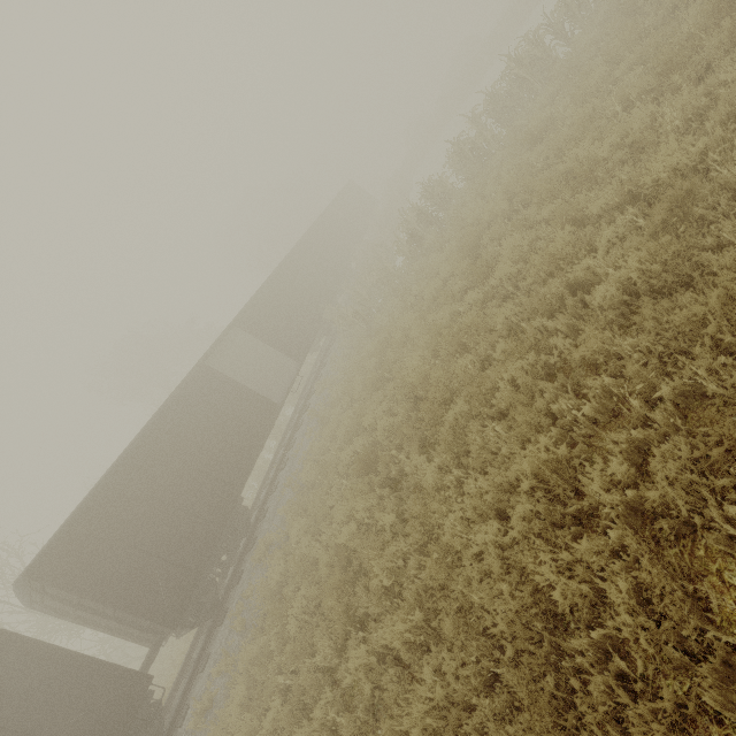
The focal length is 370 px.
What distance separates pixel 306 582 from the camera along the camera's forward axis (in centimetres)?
778

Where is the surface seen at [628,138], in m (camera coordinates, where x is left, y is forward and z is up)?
(-4.12, 5.82, 3.63)

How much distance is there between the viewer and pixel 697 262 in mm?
3709

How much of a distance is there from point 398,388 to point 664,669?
6336 millimetres

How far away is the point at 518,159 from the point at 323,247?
17.1 metres

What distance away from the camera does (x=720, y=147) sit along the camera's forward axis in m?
4.21

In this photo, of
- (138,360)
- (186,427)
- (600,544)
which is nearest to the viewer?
(600,544)

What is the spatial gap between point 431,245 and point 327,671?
12852 millimetres

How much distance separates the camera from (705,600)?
8.59 ft

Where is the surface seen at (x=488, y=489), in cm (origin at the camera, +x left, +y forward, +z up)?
(-142, 435, -143)

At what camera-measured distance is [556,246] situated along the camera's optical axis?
561 cm

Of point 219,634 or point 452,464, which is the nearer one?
point 452,464

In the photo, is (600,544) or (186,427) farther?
(186,427)

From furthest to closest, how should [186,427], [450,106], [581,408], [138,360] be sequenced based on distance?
1. [138,360]
2. [450,106]
3. [186,427]
4. [581,408]

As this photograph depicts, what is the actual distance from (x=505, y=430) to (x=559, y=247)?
2.86m

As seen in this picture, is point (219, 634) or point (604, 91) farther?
point (219, 634)

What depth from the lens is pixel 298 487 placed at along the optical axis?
11969 millimetres

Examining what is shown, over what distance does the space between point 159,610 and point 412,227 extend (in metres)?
15.4

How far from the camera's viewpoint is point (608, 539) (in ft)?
10.1

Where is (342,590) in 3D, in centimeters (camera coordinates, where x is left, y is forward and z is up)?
(44, 622, -376)

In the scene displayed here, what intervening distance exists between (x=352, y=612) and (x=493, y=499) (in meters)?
3.32

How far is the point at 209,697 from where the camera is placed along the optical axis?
8.30m

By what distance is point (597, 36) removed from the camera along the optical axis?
10141 mm
